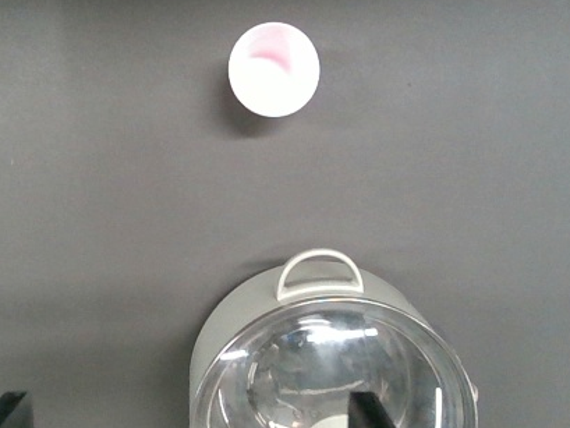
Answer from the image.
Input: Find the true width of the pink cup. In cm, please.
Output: 7.9
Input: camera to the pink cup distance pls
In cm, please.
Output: 52.0
